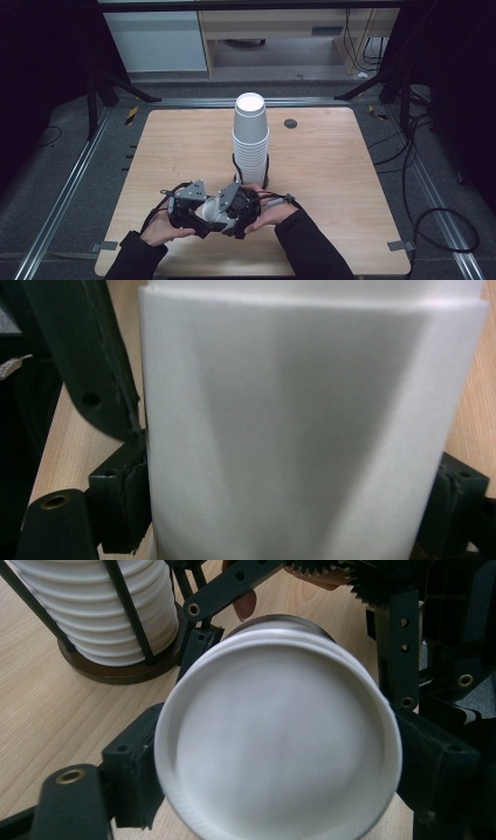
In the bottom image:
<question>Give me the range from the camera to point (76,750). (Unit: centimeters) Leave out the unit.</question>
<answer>17.7</answer>
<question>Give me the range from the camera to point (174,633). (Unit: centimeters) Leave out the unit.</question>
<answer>21.6</answer>
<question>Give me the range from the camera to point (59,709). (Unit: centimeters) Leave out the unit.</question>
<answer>19.1</answer>
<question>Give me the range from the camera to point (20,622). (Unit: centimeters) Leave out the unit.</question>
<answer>22.5</answer>
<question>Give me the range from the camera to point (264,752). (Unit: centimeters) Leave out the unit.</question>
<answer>7.1</answer>
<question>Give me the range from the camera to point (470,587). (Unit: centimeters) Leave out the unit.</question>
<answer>8.8</answer>
